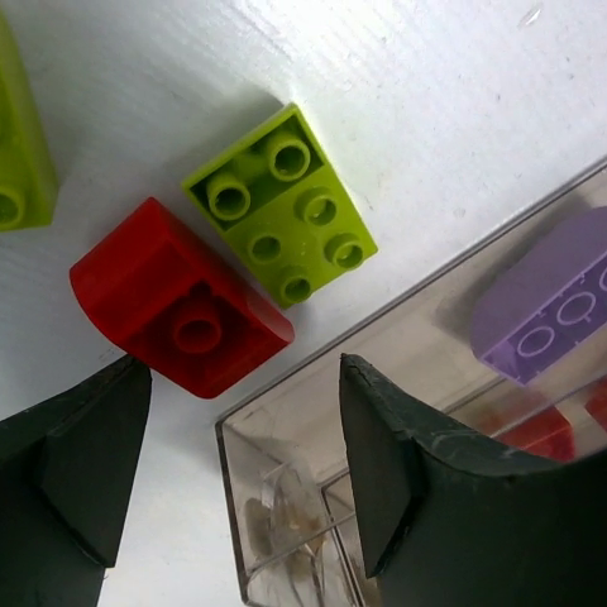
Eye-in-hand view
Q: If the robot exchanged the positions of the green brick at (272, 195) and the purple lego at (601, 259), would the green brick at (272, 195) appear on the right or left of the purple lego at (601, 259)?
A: right
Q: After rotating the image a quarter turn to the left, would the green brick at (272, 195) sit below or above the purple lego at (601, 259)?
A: below
